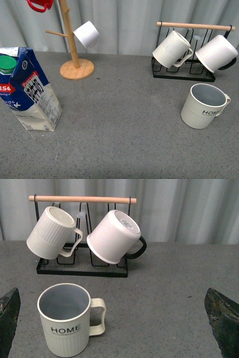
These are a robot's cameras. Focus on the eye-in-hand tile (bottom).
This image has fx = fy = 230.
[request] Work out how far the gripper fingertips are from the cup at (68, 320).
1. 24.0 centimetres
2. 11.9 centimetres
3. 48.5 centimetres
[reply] 1
